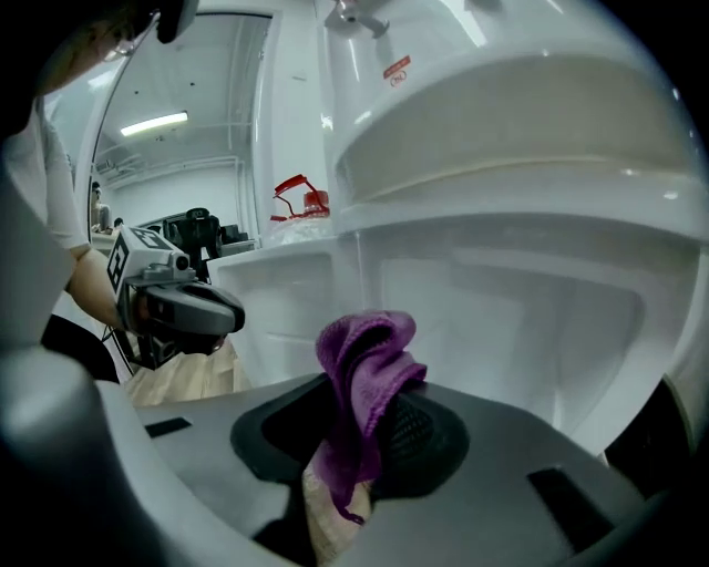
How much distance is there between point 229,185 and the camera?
9.791 ft

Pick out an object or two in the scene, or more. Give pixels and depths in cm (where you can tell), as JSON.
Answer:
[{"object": "cloth", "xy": [367, 367], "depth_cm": 8.1}, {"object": "cabinet", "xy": [521, 322]}]

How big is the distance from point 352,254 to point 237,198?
4.485 meters

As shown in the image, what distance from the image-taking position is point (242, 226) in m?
3.362

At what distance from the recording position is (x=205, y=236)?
5.286 feet

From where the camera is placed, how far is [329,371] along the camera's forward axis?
9.4 cm

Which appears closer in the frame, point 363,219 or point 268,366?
point 363,219

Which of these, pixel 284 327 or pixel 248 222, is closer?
pixel 284 327

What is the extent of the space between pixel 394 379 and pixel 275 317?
27.9 cm

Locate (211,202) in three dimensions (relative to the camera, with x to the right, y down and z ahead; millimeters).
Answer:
(-3292, -1897, 2855)

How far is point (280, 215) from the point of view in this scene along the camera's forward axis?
688mm

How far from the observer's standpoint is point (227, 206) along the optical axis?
3.089 m

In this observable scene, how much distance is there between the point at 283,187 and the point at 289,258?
0.624 ft

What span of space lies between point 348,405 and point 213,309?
0.139m

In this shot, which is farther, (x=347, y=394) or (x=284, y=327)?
(x=284, y=327)

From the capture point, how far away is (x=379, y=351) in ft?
0.276

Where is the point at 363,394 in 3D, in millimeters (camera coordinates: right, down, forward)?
(4, 55, 74)

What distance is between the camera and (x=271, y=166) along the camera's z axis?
2.012 feet
